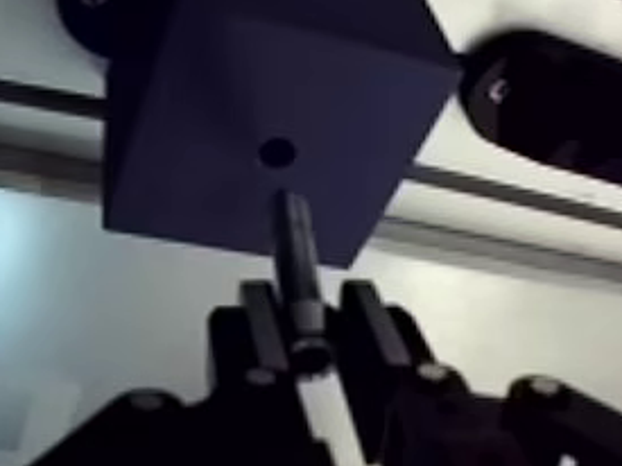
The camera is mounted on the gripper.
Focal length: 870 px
The distance of the black oblong holder near <575, 109> from the dark blue block near <263, 68> is about 14.3 centimetres.
The distance of the spot at <557, 247> from the spot at <390, 116> is about 18.6 centimetres.
The distance of the spot at <197, 385> from the spot at <10, 385> is about 8.6 centimetres.
The distance of the spot at <482, 39> from the spot at <73, 306> is about 18.9 centimetres.
In this photo, of the spot at <10, 385> and the black oblong holder near <575, 109>, the more distant one is the spot at <10, 385>.
